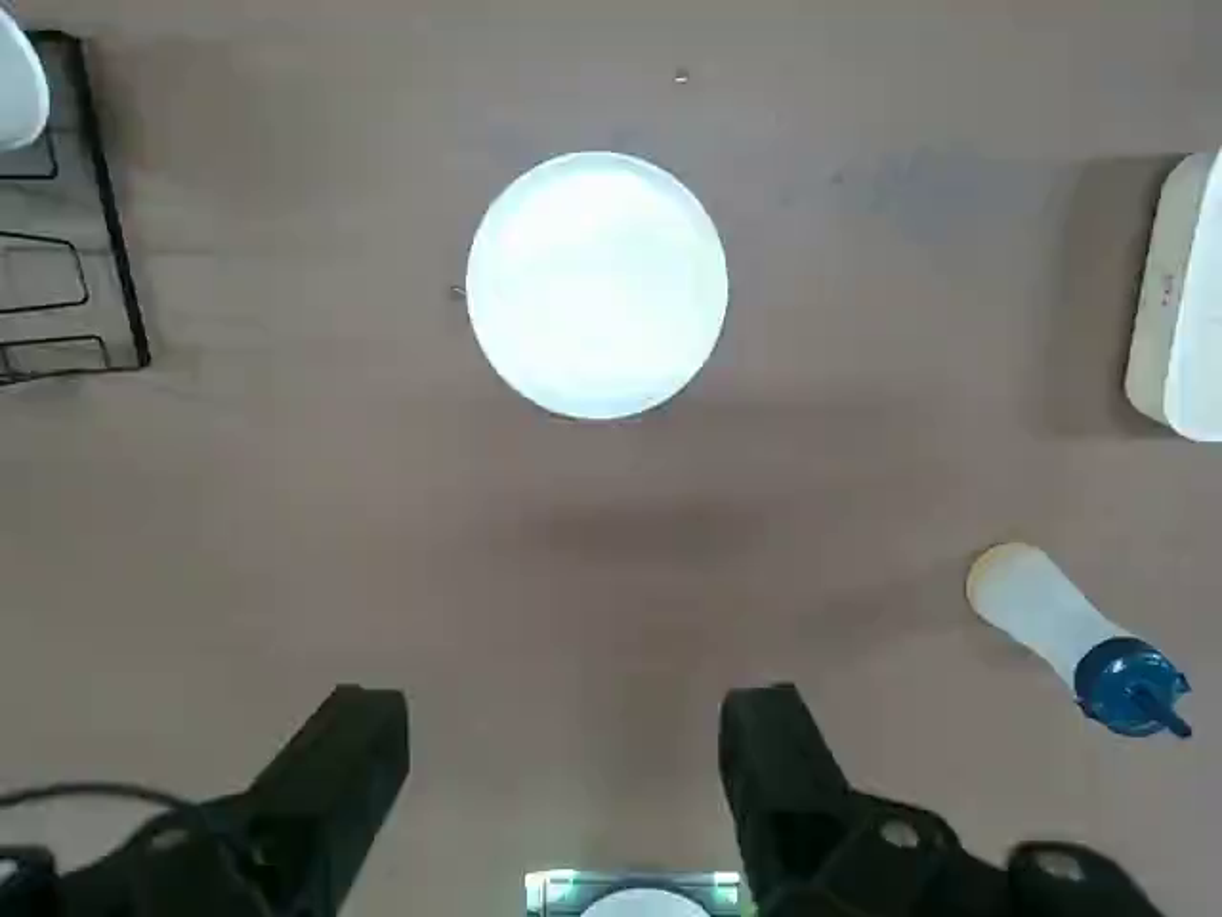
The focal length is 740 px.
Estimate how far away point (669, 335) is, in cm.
53.8
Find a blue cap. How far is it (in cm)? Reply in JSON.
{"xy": [1131, 686], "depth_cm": 43.8}
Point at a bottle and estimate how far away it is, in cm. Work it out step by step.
Location: (1053, 618)
Opposite edges: (976, 558), (1185, 737)
Apparent size = √((1185 − 976)² + (737 − 558)²) = 275 px
Real size ≈ 18.4 cm
Distance from the camera = focal length × real size / apparent size = 740 × 18.4 / 275 = 49.5 cm
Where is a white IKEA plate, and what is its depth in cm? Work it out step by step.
Location: (596, 283)
Opposite edges: (597, 151), (597, 419)
Apparent size = 419 − 151 = 268 px
Real size ≈ 18.5 cm
Distance from the camera = focal length × real size / apparent size = 740 × 18.5 / 268 = 51.1 cm
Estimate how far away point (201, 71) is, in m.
0.505
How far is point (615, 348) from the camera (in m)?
0.544
